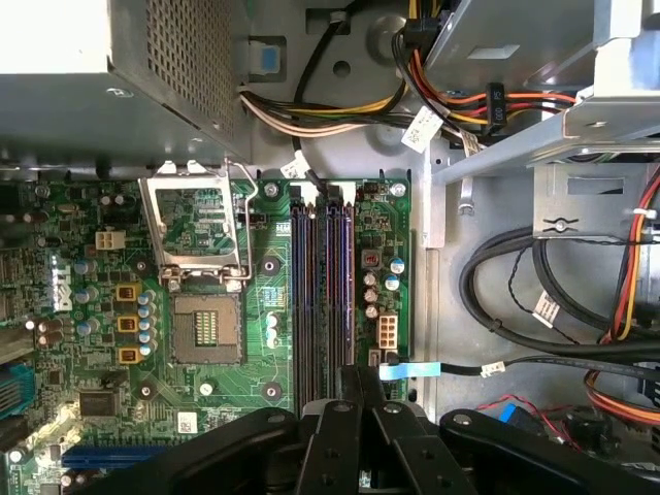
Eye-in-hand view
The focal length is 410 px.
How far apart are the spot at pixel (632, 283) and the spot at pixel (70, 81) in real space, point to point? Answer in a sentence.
Taking depth into account, the spot at pixel (632, 283) and the spot at pixel (70, 81) are 8.9 in apart.
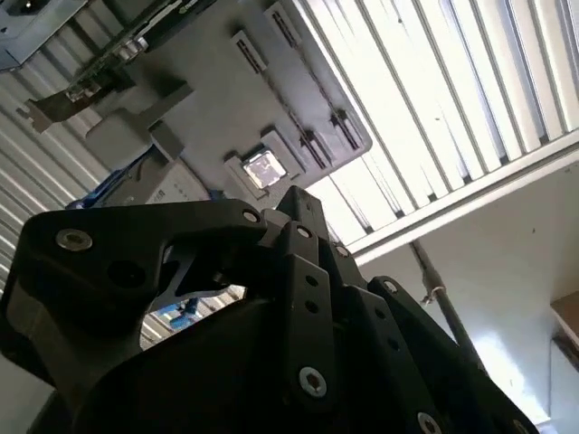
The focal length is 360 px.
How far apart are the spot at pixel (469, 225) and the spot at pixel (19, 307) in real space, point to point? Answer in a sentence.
Taking depth into account, the spot at pixel (469, 225) and the spot at pixel (19, 307) are 31.1 in apart.
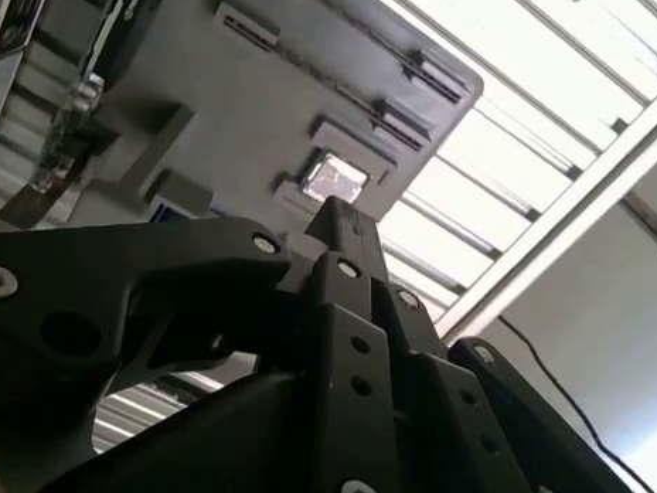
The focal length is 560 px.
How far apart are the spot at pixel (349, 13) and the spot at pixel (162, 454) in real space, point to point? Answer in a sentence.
Taking depth into account, the spot at pixel (349, 13) and the spot at pixel (162, 454) are 11.8 in apart.
